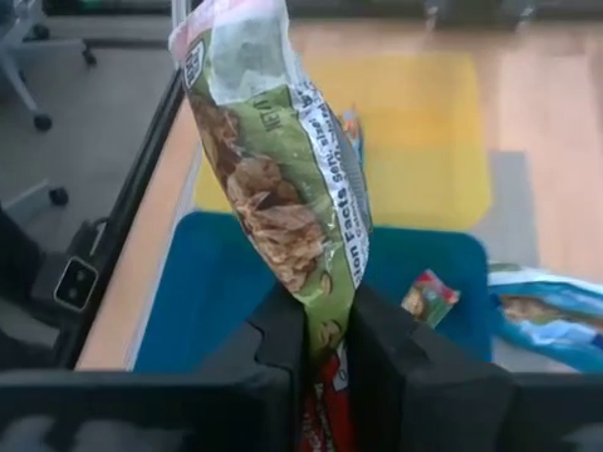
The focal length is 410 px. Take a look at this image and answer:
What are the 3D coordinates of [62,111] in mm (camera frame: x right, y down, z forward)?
(-983, -472, 1599)

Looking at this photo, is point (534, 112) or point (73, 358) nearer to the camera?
point (73, 358)

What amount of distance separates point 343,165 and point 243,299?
310 mm

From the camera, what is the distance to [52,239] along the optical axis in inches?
52.09

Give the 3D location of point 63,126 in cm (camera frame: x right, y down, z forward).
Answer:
(-95.4, -40.0, 156.1)

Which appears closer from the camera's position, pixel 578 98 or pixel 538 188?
pixel 538 188

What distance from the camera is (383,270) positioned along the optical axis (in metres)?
0.372

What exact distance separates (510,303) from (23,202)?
1.474 meters

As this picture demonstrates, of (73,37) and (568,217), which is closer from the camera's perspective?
(568,217)

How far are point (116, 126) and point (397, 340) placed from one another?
1.688m

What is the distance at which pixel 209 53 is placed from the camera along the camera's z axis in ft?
0.267

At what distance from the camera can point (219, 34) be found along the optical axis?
8.1 cm

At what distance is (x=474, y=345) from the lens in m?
0.321

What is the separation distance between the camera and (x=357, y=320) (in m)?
0.083

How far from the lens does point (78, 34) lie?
181.2cm

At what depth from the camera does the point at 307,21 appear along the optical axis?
0.542 m

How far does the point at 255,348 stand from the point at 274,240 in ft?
0.083

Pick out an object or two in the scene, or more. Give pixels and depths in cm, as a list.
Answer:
- granola bar [282,188]: 8.3 cm
